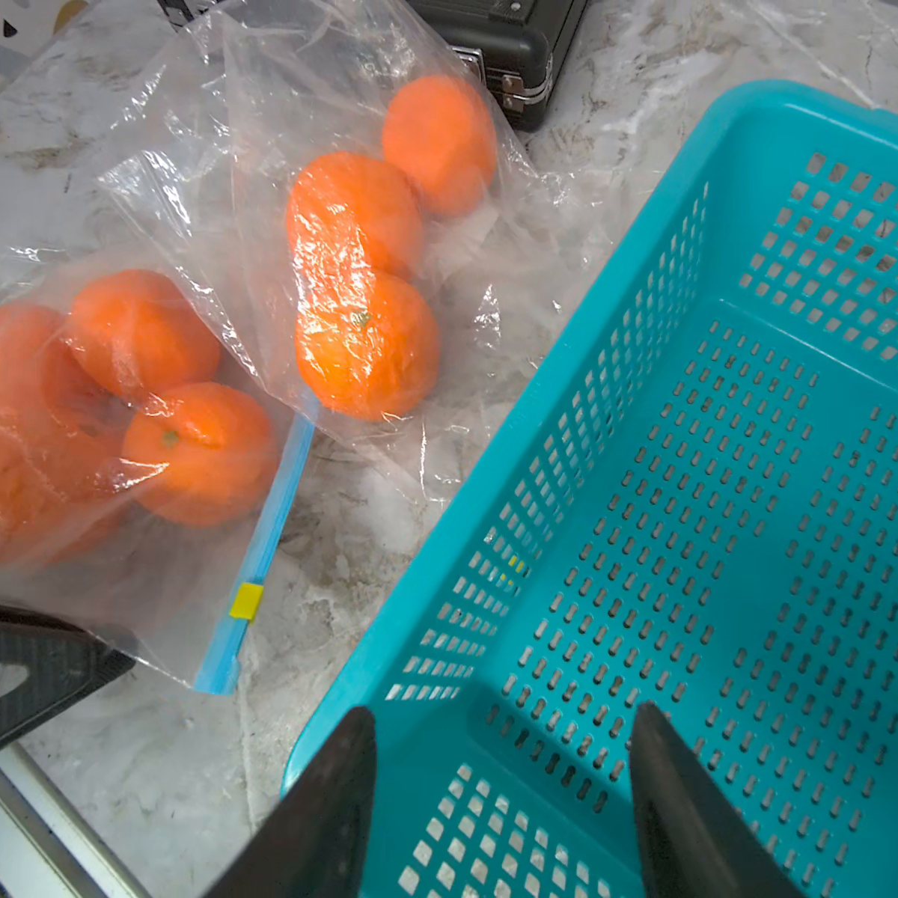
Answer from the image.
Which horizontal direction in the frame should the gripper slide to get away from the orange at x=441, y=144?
right
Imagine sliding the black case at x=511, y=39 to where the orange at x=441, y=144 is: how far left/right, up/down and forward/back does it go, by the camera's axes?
left: 4.0 cm / down: 7.5 cm / back: 2.5 cm
